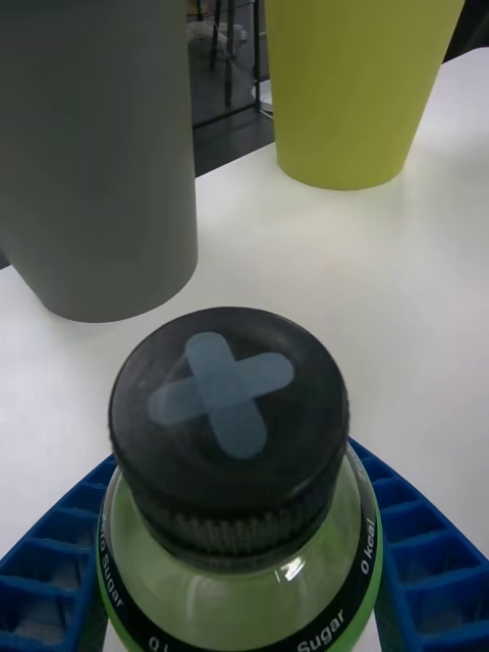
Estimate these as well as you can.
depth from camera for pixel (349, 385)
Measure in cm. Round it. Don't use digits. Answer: twenty-nine centimetres
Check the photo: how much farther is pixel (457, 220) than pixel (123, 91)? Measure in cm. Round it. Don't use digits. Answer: nineteen centimetres
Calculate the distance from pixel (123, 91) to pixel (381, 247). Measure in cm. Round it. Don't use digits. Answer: twenty-six centimetres
